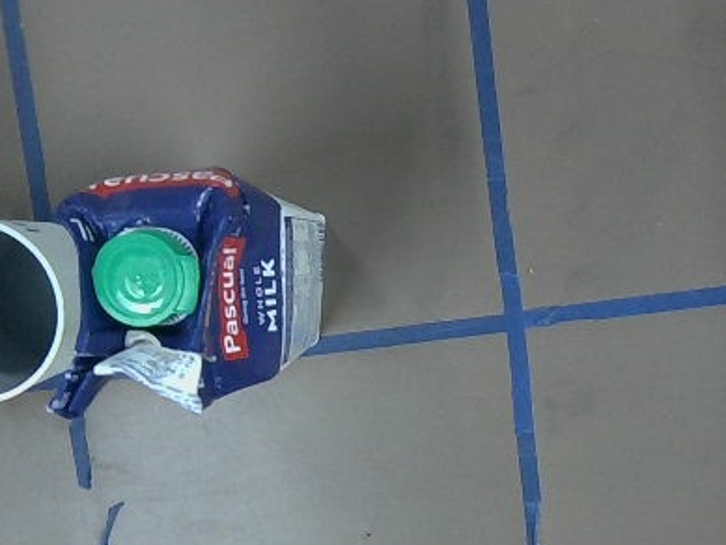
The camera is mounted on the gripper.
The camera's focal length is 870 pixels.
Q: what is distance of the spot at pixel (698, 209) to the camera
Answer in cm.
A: About 45.5 cm
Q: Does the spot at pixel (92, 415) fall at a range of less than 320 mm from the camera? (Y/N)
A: N
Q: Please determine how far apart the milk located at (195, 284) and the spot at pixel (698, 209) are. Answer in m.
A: About 0.272 m
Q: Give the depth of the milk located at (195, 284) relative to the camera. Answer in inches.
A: About 13.4 in
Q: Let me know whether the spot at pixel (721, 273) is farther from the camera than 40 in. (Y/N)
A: N
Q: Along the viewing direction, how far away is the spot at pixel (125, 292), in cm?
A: About 33.7 cm
